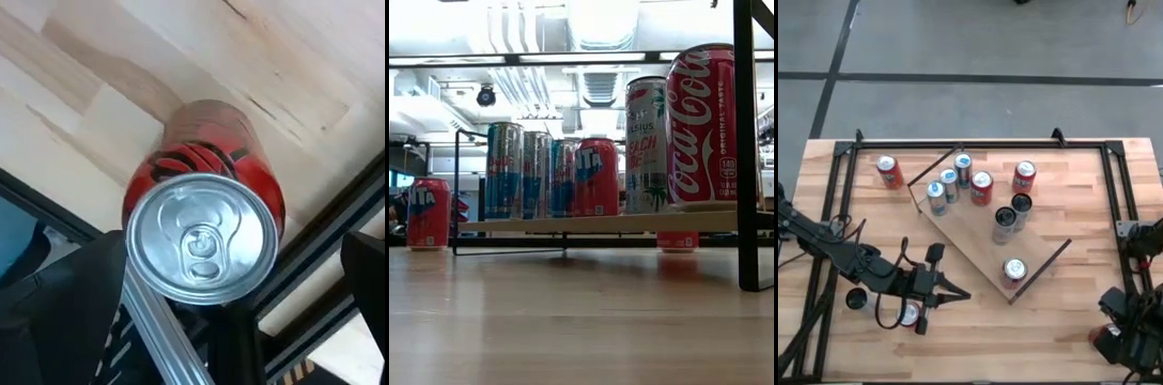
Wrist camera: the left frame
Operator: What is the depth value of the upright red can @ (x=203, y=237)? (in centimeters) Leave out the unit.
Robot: 12.4
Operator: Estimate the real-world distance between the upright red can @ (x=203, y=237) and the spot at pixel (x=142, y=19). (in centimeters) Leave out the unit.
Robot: 15.1
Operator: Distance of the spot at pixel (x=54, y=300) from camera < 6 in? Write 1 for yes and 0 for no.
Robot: 1
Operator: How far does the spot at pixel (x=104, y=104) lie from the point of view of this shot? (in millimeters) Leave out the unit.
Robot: 232
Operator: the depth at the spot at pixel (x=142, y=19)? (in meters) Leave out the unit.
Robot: 0.209
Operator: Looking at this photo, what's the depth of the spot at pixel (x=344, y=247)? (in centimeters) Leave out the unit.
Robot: 10.7
